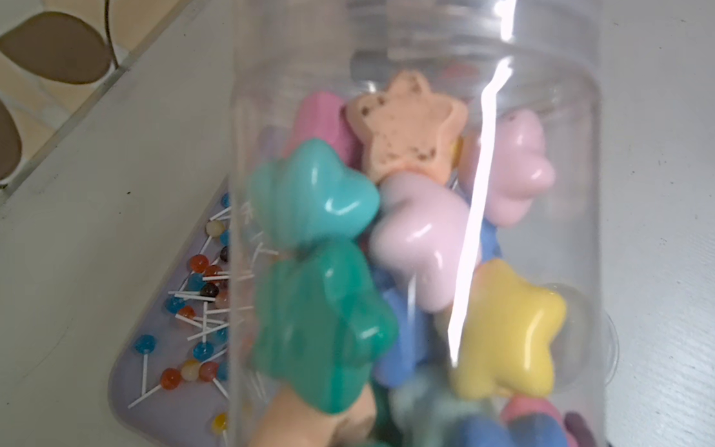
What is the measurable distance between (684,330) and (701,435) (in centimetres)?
6.8

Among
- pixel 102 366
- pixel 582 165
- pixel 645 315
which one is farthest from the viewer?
pixel 102 366

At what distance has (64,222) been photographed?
456 millimetres

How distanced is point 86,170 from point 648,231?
0.533 m

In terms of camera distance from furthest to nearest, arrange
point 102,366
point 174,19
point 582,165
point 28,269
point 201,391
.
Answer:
point 174,19 > point 28,269 > point 102,366 > point 201,391 > point 582,165

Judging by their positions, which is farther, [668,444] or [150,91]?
[150,91]

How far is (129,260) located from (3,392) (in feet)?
0.410

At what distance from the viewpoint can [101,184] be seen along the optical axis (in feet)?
1.525

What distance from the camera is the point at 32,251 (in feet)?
1.479

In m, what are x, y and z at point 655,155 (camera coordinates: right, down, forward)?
(0.275, -0.058, 0.356)

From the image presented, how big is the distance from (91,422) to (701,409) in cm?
45.8

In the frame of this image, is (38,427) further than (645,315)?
Yes

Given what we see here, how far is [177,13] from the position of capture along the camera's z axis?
55.8 centimetres

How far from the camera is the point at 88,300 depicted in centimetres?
41.9

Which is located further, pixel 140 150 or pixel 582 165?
pixel 140 150

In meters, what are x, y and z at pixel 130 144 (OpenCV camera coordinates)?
(-0.224, -0.077, 0.478)

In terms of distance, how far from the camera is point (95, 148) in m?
0.485

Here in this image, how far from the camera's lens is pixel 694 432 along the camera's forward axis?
11.06 inches

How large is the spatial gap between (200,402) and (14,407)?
15.2 cm

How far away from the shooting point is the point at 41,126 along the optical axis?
0.512 meters

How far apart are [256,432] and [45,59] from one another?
540 millimetres

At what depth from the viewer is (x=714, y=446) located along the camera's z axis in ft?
0.903

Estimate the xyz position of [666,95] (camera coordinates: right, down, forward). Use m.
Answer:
(0.304, -0.117, 0.375)
